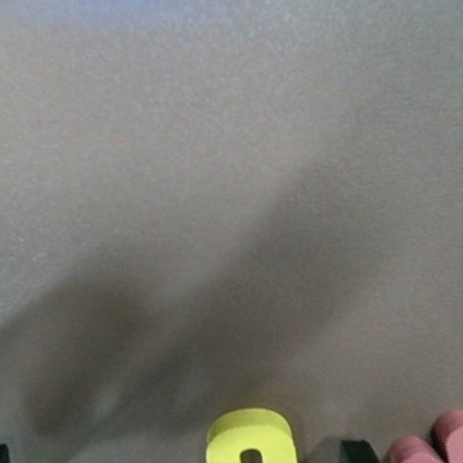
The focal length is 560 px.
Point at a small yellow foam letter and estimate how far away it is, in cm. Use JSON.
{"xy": [241, 431], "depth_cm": 14.4}
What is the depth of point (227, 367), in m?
0.145
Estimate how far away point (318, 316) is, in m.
0.141
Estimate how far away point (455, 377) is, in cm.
14.5
